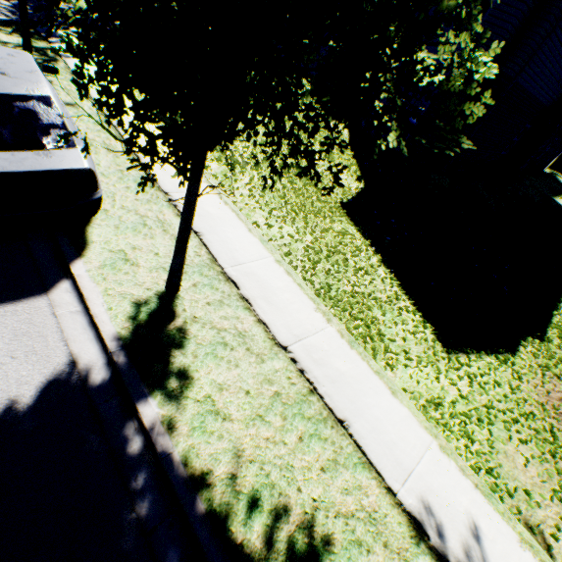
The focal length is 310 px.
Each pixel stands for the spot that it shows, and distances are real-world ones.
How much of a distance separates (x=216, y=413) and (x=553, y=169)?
4819 cm

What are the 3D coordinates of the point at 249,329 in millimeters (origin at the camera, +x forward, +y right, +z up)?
(4700, -475, -719)

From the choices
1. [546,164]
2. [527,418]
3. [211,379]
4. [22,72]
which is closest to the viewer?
[211,379]

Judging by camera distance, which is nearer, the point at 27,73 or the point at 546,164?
the point at 27,73

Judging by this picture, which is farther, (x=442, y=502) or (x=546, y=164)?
(x=546, y=164)

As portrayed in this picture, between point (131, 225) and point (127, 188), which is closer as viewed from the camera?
point (131, 225)

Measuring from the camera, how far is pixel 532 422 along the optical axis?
224 inches

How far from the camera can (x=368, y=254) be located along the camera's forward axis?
772cm

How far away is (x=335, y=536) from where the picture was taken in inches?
127

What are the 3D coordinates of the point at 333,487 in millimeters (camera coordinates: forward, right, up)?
(3571, 600, -2353)

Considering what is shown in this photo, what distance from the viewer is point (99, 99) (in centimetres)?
234

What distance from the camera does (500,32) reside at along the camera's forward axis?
9950 millimetres

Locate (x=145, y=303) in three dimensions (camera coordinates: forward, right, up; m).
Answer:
(4.31, -1.88, -0.31)

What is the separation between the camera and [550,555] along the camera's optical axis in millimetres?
4076

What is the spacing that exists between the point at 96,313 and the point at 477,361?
6.78 meters

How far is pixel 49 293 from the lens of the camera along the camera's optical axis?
399 cm

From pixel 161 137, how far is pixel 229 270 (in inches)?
112

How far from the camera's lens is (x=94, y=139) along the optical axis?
21.9ft

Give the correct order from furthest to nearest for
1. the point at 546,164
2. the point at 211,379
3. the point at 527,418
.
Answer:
the point at 546,164
the point at 527,418
the point at 211,379

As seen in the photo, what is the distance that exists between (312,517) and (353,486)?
0.65 metres

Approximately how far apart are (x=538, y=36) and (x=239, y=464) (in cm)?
1478

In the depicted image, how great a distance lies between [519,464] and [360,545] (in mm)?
3420

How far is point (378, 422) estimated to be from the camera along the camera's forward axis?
4434 mm
